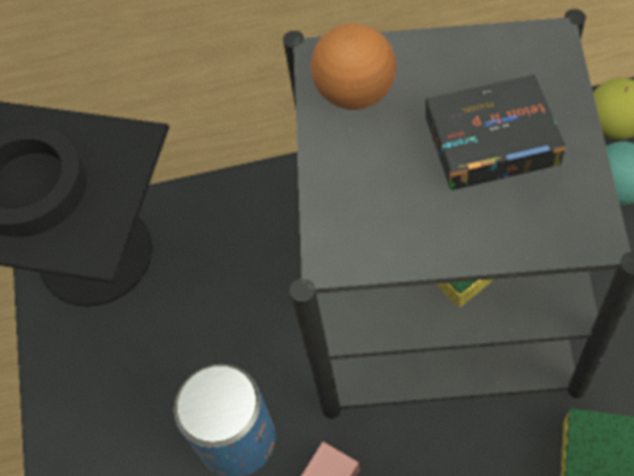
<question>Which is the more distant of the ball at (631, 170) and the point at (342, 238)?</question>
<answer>ball at (631, 170)</answer>
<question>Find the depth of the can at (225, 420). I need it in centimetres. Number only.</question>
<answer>79.5</answer>
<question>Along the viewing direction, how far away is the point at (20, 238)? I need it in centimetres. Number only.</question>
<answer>86.0</answer>
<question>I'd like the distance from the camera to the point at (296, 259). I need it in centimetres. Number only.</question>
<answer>98.7</answer>
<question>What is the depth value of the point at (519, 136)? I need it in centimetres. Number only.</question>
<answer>68.3</answer>
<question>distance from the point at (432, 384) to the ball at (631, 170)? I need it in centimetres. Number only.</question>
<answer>29.9</answer>
